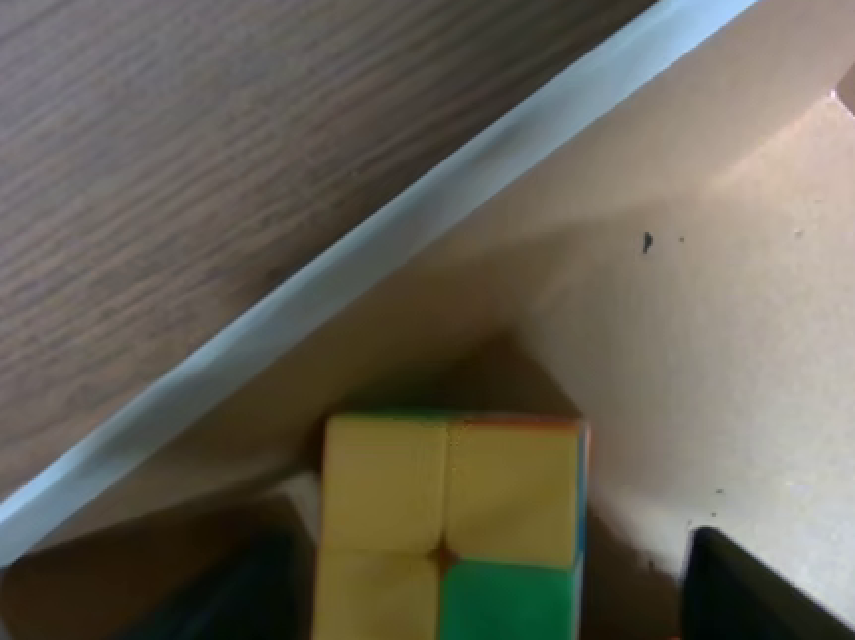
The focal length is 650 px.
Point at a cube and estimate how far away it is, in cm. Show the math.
Position in the image: (377, 593)
Opposite edges: (313, 615), (436, 622)
Apparent span = √((436 - 313)² + (622 - 615)²) = 123 px
Physical span ≈ 2.3 cm
Depth = focal length × physical span / apparent span = 650 × 2.3 / 123 = 12.2 cm
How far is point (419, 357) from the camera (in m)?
0.139
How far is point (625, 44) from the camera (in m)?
0.072
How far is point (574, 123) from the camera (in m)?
0.075
